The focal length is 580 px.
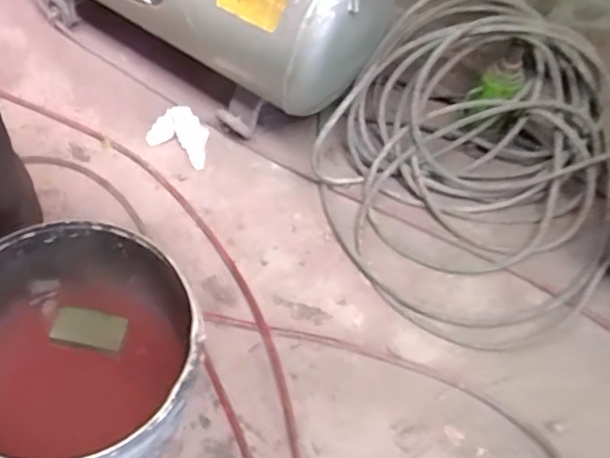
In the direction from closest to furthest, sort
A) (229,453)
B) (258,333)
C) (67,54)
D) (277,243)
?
(229,453), (258,333), (277,243), (67,54)

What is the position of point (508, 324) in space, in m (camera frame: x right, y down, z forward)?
(0.353, 0.173, 1.113)

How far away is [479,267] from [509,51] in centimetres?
43.2

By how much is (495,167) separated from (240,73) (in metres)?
0.55

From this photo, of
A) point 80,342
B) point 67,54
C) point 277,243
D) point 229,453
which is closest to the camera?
point 80,342

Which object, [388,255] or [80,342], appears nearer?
[80,342]

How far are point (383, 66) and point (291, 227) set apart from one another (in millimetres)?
413

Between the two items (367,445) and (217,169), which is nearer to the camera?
(367,445)

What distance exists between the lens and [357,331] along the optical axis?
3.523ft

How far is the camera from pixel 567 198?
1.26 meters

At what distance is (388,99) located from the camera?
1.27m

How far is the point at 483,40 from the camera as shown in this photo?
48.23 inches

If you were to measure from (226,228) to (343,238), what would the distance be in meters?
0.24

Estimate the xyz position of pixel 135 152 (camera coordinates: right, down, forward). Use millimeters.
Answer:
(-370, -167, 1216)

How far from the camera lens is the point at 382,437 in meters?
0.97

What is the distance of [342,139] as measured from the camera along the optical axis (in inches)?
50.51

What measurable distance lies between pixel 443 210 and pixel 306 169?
28.7cm

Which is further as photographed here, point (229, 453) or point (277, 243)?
point (277, 243)

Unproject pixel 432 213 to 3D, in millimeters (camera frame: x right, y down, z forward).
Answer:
(251, -32, 1245)

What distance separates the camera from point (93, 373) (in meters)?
0.77

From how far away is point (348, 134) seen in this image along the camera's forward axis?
4.218 ft

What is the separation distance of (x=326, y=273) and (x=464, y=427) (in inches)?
13.75

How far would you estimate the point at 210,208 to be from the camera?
1194mm
